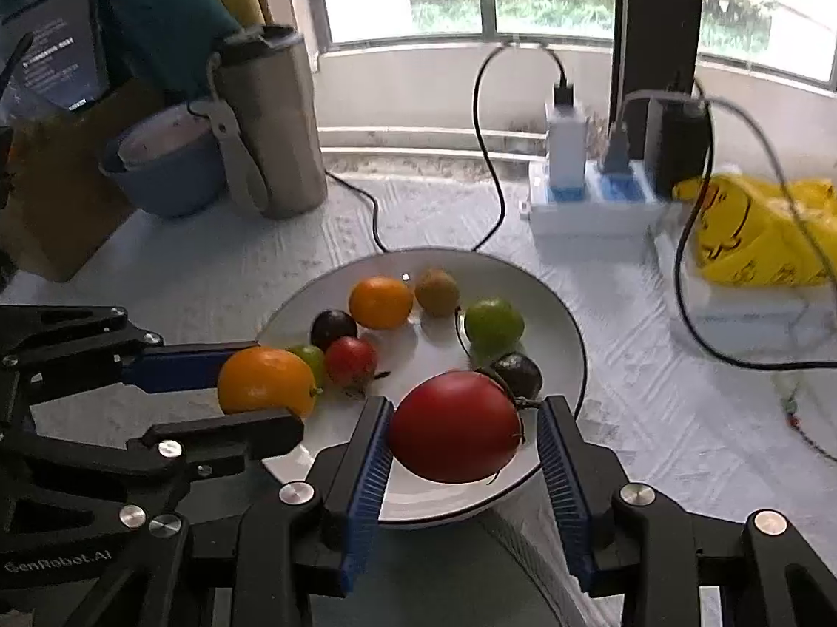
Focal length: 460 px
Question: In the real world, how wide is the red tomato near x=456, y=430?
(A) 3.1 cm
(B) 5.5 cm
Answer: (A)

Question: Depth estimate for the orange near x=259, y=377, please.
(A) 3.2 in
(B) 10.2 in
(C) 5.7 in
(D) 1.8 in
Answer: (C)

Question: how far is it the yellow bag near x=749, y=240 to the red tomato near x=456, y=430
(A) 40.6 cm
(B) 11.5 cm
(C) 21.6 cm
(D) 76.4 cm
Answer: (C)

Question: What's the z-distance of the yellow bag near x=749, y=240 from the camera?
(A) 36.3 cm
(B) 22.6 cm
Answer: (B)

